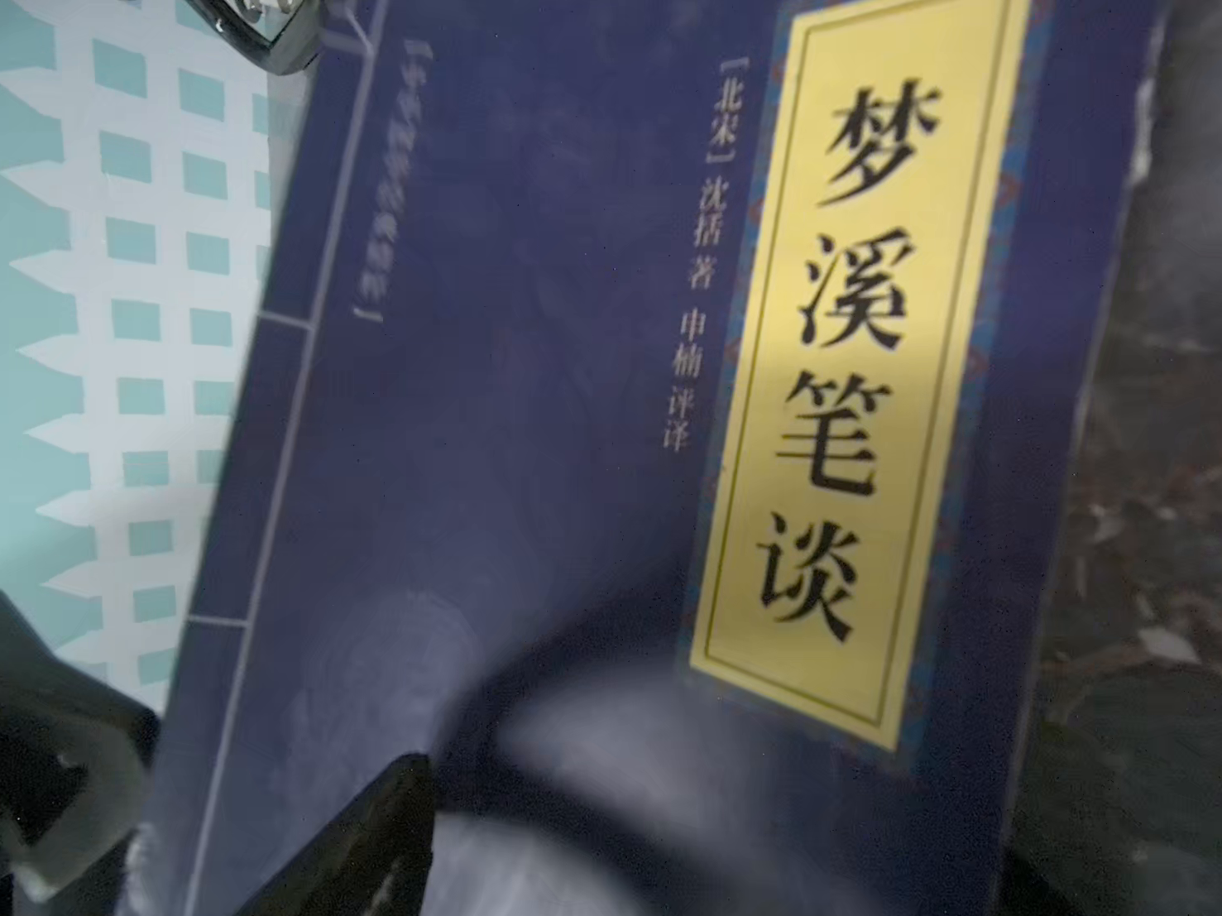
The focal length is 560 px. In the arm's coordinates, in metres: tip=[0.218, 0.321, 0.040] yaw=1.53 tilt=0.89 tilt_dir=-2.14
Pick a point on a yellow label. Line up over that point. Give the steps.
Yellow label: pixel (894, 112)
Where the gripper would land: (769, 736)
Error right in the image: about 0.033 m
Error up in the image: about 0.096 m
Image right, in the arm's axes = (cos(yaw), sin(yaw)) = (cos(1.53), sin(1.53)) = (0.041, 0.999)
Image up, in the arm's axes = (-sin(yaw), cos(yaw)) = (-0.999, 0.041)
Move = error right * image right + error up * image up = 0.033 * (0.041, 0.999) + 0.096 * (-0.999, 0.041) = (-0.095, 0.037) m
Goal = tip + move = (0.218, 0.321) + (-0.095, 0.037) = (0.123, 0.358) m
Length of the move = sqrt((-0.095)^2 + 0.037^2) = 0.102 m
Lined up before moving (within 0.02 m)? 0.102 >= 0.02, so no
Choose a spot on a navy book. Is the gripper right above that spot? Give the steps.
Navy book: pixel (634, 529)
Where the gripper would land: (769, 736)
Error right in the image: about 0.002 m
Error up in the image: about 0.044 m
Image right, in the arm's axes = (cos(yaw), sin(yaw)) = (cos(1.53), sin(1.53)) = (0.041, 0.999)
Image up, in the arm's axes = (-sin(yaw), cos(yaw)) = (-0.999, 0.041)
Move = error right * image right + error up * image up = 0.002 * (0.041, 0.999) + 0.044 * (-0.999, 0.041) = (-0.044, 0.004) m
Goal = tip + move = (0.218, 0.321) + (-0.044, 0.004) = (0.174, 0.325) m
Length of the move = sqrt((-0.044)^2 + 0.004^2) = 0.044 m
Lined up (within 0.02 m)? 0.044 >= 0.02, so no
